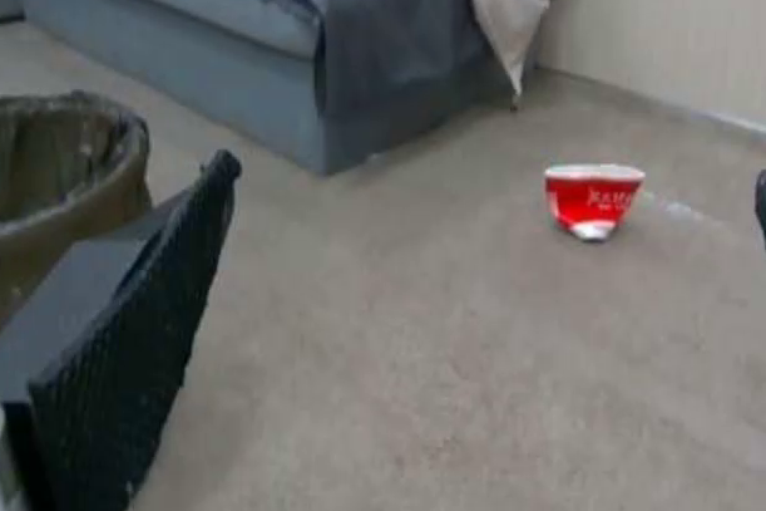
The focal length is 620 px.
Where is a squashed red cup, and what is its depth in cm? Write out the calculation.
Pixel: (589, 197)
Endpoints: (548, 203), (632, 203)
Span in pixels = 632 - 548 = 84 px
Actual span ≈ 13.3 cm
Distance = focal length * actual span / span in pixels = 620 * 13.3 / 84 = 98.2 cm
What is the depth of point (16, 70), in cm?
156.0
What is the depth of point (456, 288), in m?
0.87
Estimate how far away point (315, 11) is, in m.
0.97
